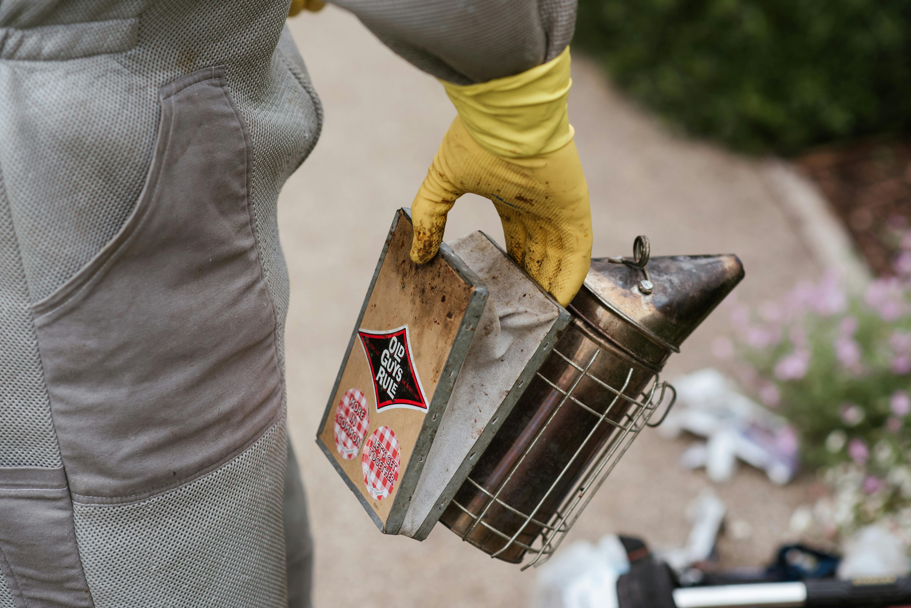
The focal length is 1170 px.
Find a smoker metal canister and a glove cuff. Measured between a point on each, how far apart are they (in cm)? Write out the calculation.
Smoker metal canister: pixel (582, 398), depth ≈ 85.6 cm
Glove cuff: pixel (518, 110), depth ≈ 73.2 cm
Difference in the image plane ≈ 19.7 cm
Depth difference = 85.6 - 73.2 = 12.4 cm
Straight-line distance = √(difference in the image plane² + depth difference²) = √(19.7² + 12.4²) = 23.3 cm
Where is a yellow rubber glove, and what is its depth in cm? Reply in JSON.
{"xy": [515, 174], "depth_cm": 77.4}
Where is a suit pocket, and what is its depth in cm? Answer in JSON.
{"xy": [168, 319], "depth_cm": 75.3}
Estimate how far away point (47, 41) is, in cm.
69.9
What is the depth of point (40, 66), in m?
0.704
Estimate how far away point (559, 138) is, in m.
0.761
